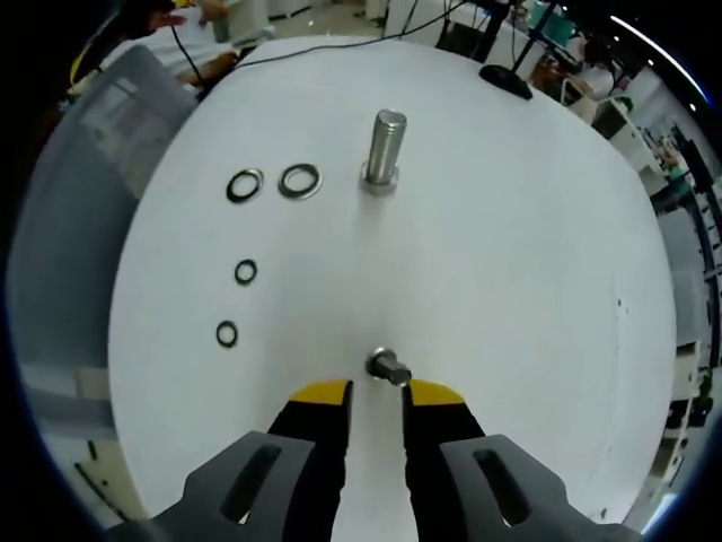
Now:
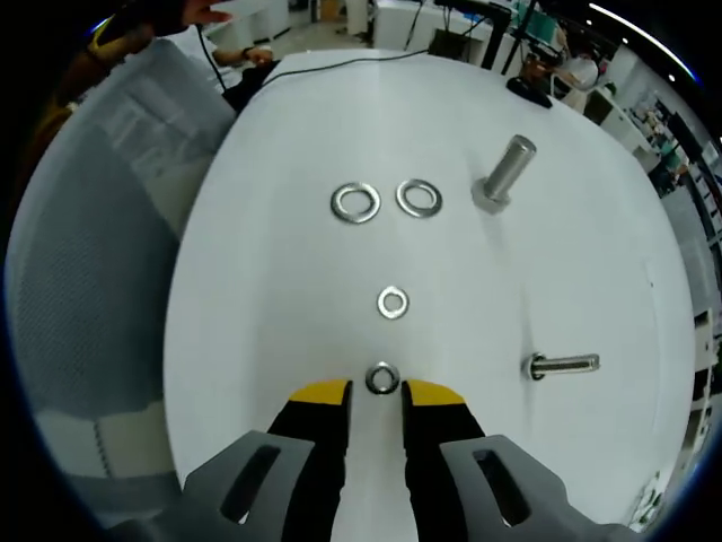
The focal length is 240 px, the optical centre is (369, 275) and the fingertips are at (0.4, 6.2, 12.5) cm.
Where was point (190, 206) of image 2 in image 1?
[143, 188]
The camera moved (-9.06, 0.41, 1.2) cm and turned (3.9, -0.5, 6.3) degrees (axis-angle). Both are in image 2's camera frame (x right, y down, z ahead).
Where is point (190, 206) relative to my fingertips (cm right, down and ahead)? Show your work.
Match in image 1: (143, 188)
Lens distortion: too large to triangulate
Depth ≈ 17.9 cm
Right of the camera ≈ -17.5 cm
Down from the camera ≈ -6.8 cm
Offset = (right, down, depth) - fingertips = (-17.5, -6.8, 17.9) - (0.4, 6.2, 12.5) = (-17.9, -13.0, 5.4) cm
Between the fingers? no
